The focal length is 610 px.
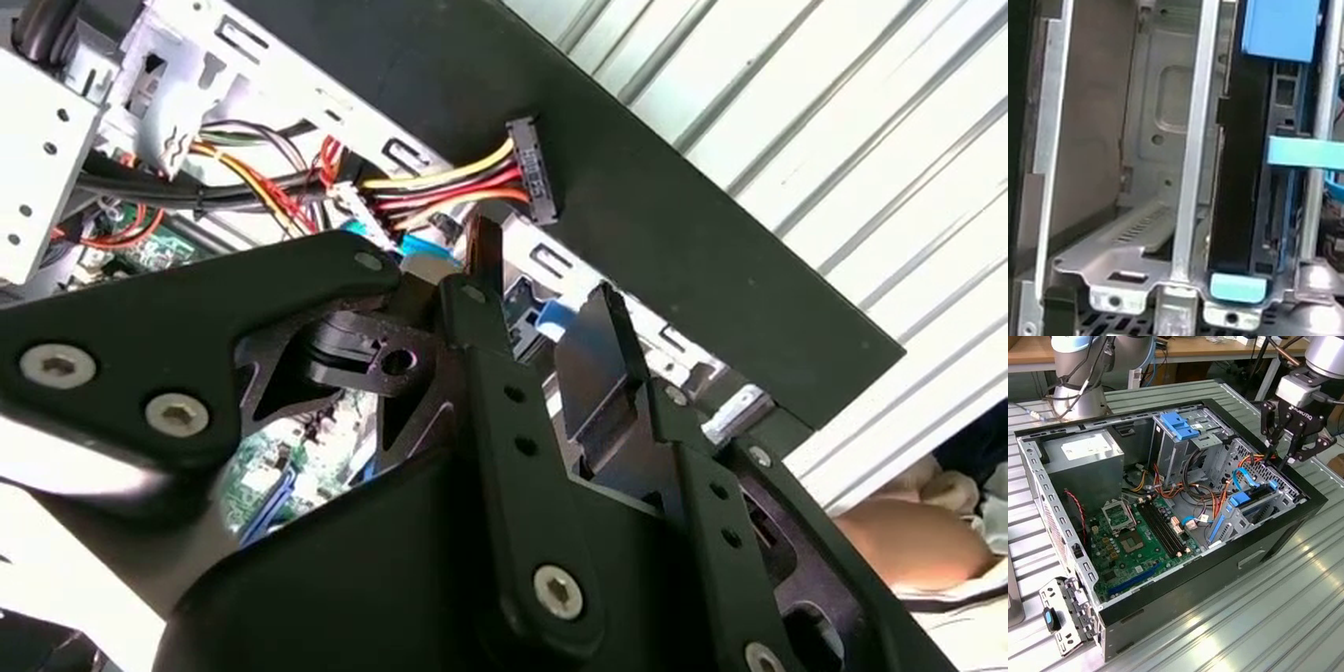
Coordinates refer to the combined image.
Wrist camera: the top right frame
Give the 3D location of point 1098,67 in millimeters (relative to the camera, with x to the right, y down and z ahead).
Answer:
(-34, -46, 286)

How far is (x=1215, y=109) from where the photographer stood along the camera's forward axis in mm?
193

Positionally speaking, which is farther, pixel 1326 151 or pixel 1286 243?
pixel 1286 243

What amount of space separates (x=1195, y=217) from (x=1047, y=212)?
0.142ft

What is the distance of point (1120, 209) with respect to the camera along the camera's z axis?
350 mm

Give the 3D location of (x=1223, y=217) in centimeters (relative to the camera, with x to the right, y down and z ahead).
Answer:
(1.5, 1.5, 19.1)

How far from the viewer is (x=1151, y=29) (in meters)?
0.341

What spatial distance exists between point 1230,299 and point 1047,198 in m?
0.061

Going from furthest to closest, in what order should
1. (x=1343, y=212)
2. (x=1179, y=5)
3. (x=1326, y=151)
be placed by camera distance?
1. (x=1179, y=5)
2. (x=1343, y=212)
3. (x=1326, y=151)

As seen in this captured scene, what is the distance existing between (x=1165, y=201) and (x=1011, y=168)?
17.1 centimetres

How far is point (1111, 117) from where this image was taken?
31.4cm

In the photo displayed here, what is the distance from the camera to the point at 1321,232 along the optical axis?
0.285 meters

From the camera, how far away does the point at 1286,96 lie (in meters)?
0.185

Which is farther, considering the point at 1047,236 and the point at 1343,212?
the point at 1343,212

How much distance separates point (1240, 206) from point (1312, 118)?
1.40 inches

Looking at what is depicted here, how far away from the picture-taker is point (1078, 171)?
27.0 cm

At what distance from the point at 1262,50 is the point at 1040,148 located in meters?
0.070

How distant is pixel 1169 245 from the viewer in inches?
9.90

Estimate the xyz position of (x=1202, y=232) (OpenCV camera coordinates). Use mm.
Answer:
(9, 20, 198)

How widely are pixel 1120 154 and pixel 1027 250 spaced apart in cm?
15.0

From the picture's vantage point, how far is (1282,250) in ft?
0.630

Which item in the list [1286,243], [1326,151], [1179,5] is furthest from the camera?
[1179,5]
